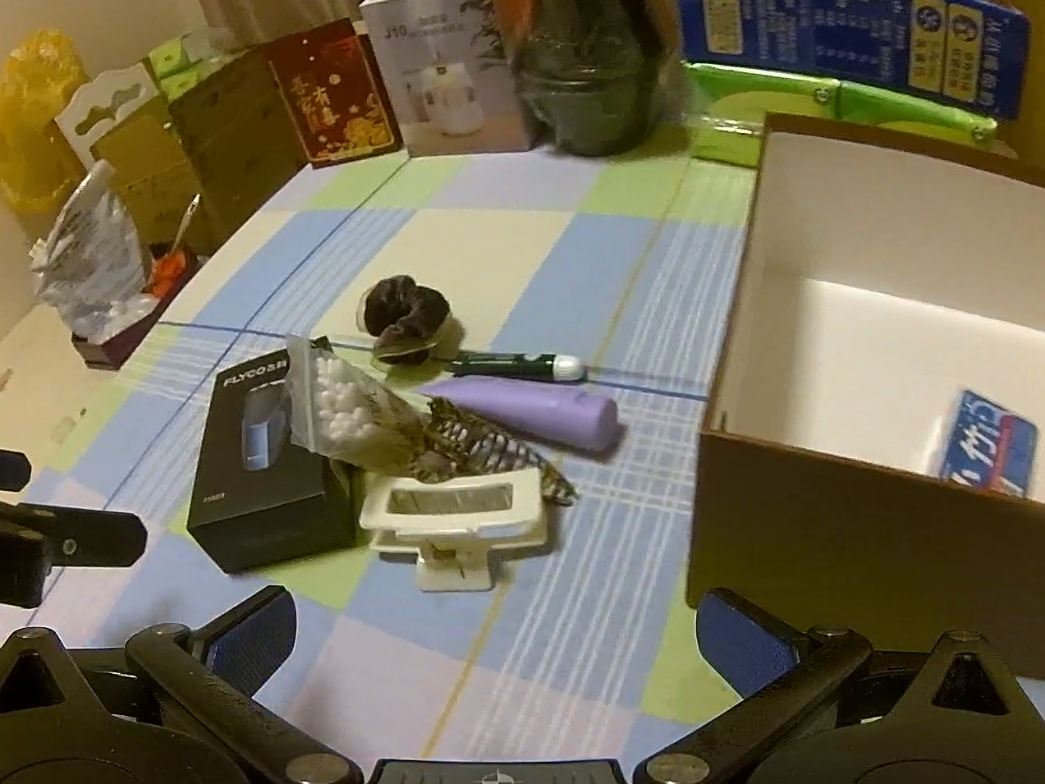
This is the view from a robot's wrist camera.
Could you tell me the width of the purple tube (millimeters)?
28 mm
